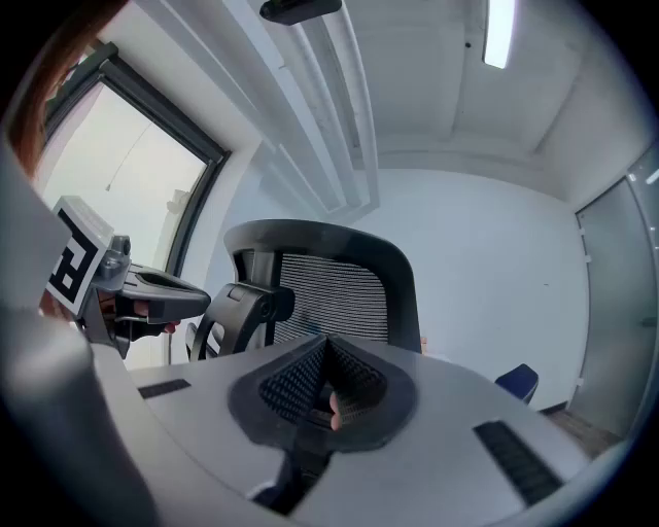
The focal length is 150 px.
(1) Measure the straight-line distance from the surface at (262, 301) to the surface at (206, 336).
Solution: The distance is about 7.2cm.
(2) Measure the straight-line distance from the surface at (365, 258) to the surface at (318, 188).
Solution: The distance is about 108.2cm.
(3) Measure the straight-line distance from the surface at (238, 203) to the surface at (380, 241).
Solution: The distance is about 69.7cm.
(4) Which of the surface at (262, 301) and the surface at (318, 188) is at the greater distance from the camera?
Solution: The surface at (318, 188) sits farther back.
